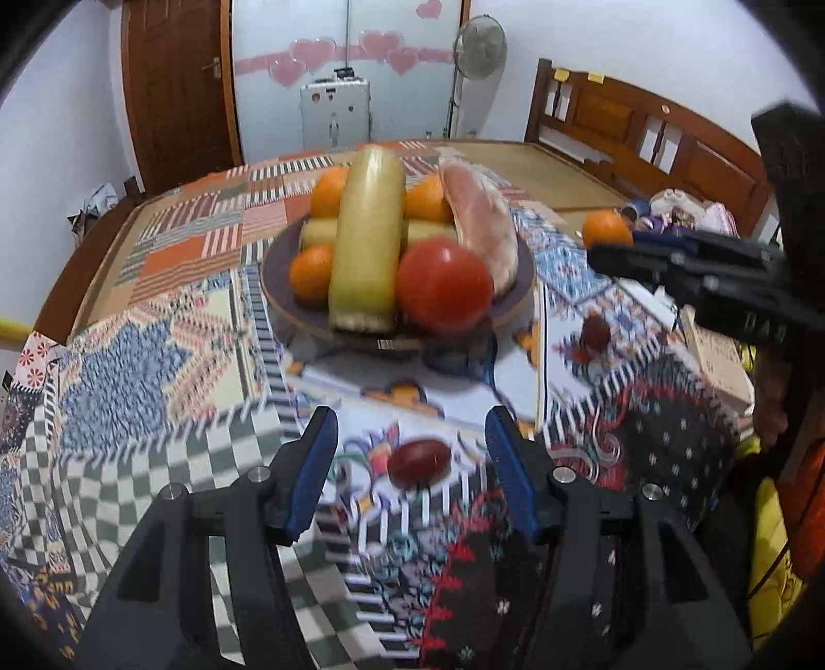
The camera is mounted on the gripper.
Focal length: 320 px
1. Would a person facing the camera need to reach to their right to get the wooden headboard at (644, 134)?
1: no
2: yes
1
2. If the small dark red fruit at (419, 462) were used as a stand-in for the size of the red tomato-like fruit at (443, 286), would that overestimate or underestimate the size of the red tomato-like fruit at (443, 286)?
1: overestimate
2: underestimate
2
